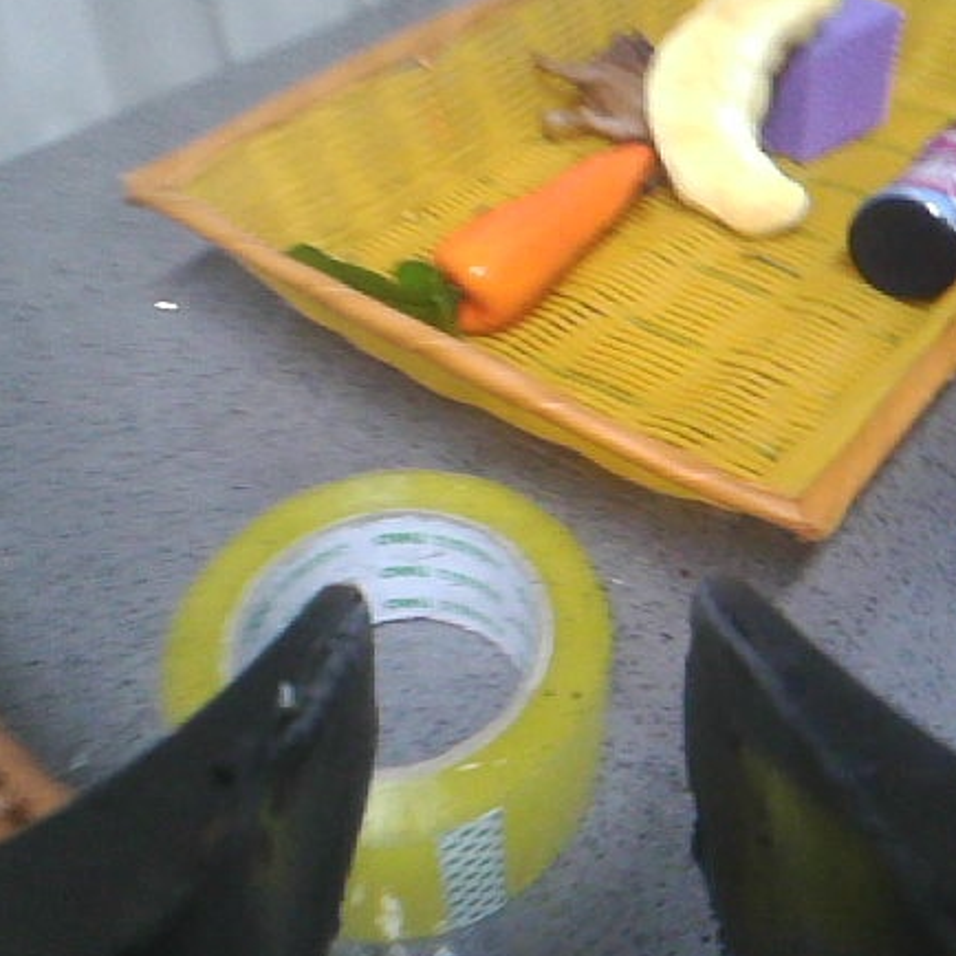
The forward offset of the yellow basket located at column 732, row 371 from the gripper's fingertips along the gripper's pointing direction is 286 mm.
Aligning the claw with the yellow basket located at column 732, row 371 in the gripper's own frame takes 82 mm right and 61 mm down.
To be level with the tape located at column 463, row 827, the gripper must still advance 97 mm.
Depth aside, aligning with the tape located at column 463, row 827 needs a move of 12 mm left and 102 mm down.
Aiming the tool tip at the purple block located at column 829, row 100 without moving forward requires 146 mm right and 25 mm up.
